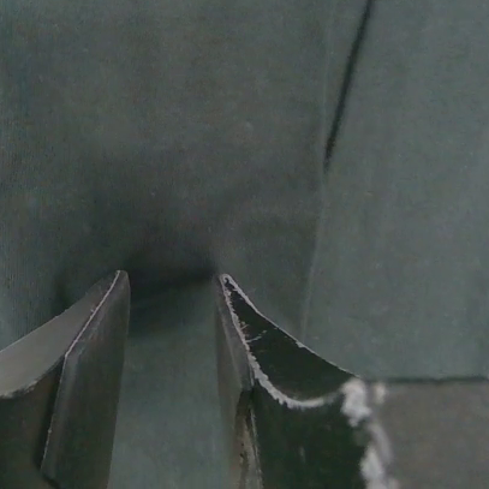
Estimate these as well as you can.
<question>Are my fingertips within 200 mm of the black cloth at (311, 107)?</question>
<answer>Yes.</answer>
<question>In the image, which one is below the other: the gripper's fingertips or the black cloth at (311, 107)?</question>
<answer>The gripper's fingertips.</answer>
